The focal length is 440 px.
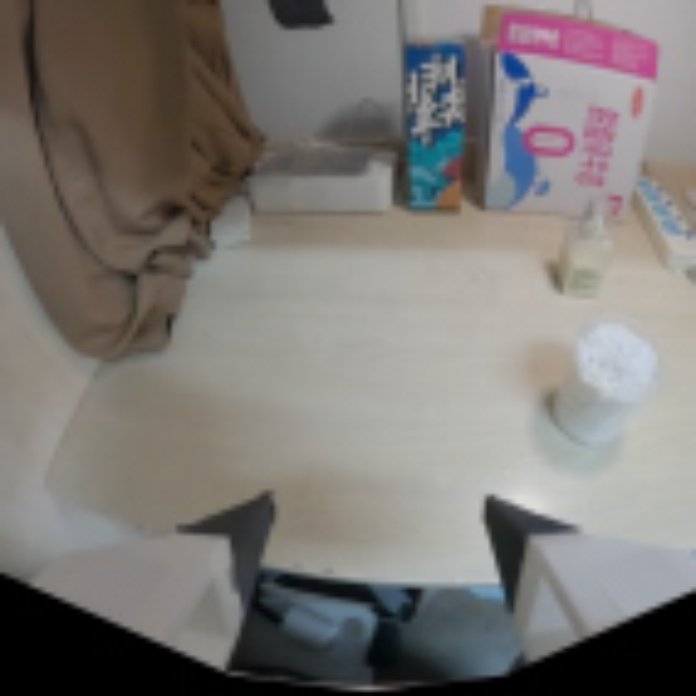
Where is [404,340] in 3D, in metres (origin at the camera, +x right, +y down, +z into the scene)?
(0.055, -0.006, 0.417)

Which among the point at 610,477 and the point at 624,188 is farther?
the point at 624,188

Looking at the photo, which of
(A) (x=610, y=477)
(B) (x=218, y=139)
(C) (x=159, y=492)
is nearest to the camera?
(A) (x=610, y=477)

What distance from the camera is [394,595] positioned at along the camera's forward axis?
708mm

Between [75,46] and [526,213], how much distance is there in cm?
57.1

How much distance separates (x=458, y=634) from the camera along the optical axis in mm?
787

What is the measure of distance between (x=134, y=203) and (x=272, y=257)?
0.633ft

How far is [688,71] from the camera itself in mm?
422

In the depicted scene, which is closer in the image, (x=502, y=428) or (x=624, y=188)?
(x=502, y=428)

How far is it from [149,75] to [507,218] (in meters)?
0.471

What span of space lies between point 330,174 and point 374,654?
0.965 m

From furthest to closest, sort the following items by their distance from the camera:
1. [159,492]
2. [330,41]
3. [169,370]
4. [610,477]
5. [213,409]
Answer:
[330,41] → [169,370] → [213,409] → [159,492] → [610,477]

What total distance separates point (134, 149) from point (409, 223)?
1.155 ft

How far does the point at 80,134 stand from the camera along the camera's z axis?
0.288 m

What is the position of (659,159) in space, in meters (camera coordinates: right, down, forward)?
(0.566, -0.330, 0.567)

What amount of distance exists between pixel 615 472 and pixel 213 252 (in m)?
0.530

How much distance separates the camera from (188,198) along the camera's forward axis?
1.532 ft

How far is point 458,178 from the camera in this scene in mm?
511

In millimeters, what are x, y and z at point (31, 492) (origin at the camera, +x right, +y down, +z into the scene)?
(-310, 151, 313)

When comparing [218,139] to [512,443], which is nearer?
[512,443]

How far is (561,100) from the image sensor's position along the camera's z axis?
40.5 centimetres

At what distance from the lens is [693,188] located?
0.526m

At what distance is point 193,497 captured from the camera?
1.076ft
